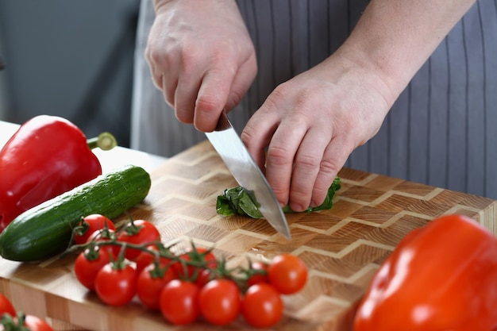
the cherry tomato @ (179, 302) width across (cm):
2.8
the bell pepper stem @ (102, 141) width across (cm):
1.7
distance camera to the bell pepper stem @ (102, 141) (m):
1.146
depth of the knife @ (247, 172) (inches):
39.6
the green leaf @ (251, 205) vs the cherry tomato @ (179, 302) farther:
green leaf
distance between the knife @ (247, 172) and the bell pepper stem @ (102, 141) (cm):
20.2
